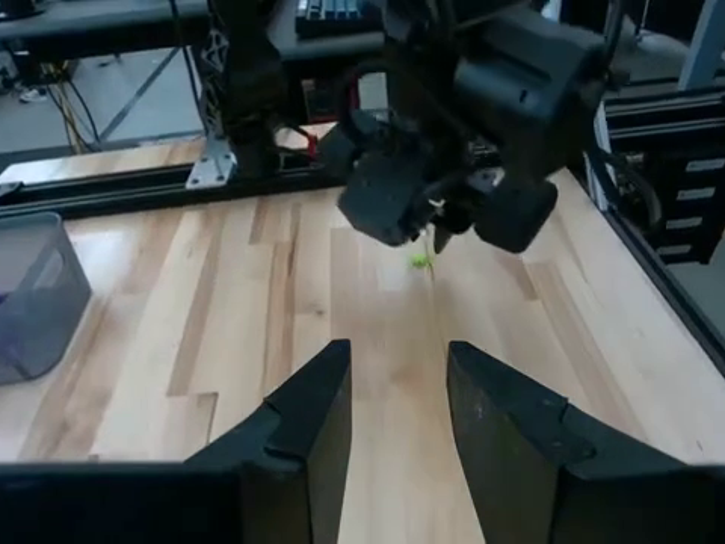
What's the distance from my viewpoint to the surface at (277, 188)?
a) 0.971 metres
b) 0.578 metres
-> b
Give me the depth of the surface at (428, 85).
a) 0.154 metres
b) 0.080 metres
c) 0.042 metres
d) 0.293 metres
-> d
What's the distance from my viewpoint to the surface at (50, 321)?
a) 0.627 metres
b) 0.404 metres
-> b
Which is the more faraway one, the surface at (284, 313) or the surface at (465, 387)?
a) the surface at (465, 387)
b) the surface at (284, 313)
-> b
